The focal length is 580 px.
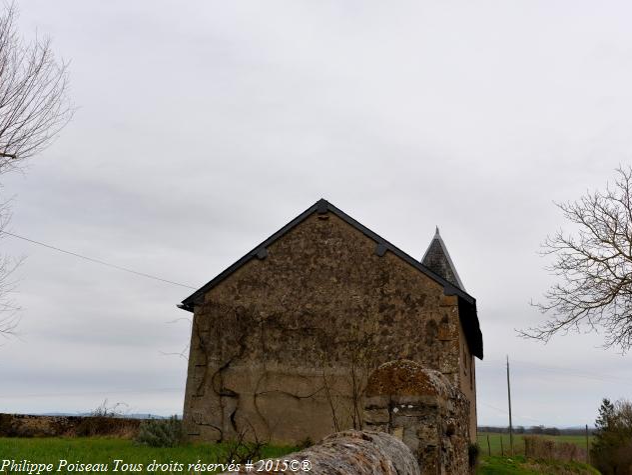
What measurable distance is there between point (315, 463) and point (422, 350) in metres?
10.9

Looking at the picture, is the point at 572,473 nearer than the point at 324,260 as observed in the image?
No

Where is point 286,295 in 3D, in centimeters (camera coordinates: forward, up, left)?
(1553, -155, 80)

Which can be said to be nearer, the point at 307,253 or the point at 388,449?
the point at 388,449

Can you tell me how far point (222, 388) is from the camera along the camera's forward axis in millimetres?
15270

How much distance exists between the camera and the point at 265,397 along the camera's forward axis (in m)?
14.8

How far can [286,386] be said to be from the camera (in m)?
14.8

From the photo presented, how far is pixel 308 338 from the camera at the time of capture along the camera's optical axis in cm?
1499

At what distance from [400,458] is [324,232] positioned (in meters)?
10.9

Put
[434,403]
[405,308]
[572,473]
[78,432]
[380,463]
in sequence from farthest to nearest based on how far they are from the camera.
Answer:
[572,473]
[78,432]
[405,308]
[434,403]
[380,463]

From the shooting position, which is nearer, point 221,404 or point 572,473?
point 221,404

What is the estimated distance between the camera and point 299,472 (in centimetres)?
299

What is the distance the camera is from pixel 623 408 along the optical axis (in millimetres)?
40639

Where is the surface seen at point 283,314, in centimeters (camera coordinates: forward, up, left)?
(1537, -203, 87)

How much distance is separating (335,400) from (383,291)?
294cm

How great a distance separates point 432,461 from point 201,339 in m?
10.5

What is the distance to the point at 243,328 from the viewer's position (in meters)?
15.6

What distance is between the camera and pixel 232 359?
15.4 m

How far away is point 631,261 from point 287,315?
1042 cm

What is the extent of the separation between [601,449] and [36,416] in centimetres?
3430

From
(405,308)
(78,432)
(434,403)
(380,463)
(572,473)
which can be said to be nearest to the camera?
(380,463)

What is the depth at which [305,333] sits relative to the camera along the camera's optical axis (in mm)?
15054

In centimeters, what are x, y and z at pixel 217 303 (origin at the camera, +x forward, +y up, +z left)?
(1609, -183, 273)
